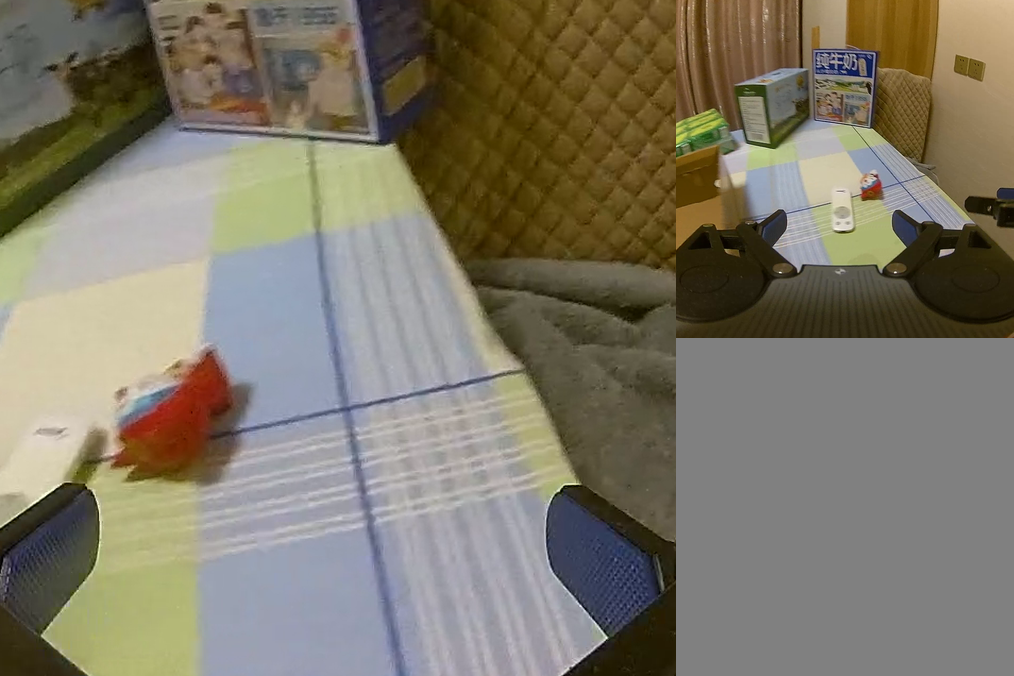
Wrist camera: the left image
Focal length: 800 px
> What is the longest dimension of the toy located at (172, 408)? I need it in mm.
70 millimeters.
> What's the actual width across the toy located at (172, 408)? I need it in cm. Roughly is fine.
4 centimeters.
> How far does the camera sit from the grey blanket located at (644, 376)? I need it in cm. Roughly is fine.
67 centimeters.
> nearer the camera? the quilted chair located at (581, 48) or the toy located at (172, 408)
The toy.
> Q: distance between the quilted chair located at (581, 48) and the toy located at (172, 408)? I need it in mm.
555 millimeters.
